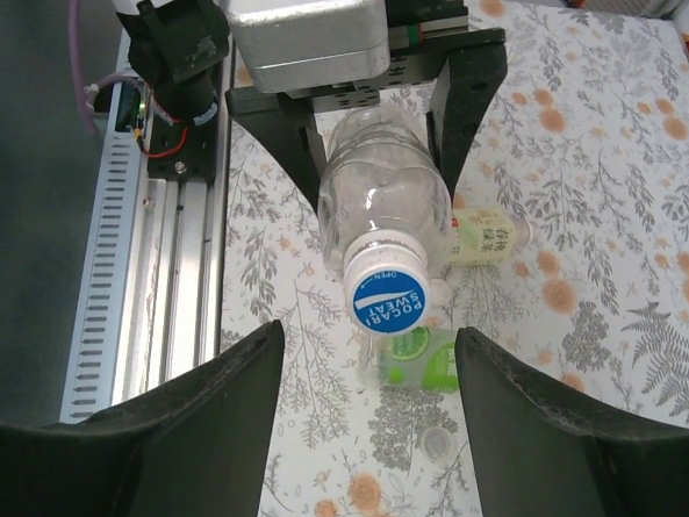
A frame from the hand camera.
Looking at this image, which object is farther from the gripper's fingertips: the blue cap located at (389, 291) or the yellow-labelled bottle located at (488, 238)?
the yellow-labelled bottle

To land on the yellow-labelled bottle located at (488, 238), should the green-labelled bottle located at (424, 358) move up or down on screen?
up

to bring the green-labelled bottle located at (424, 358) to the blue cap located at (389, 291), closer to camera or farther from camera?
closer

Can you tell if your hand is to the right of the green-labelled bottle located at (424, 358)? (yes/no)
no

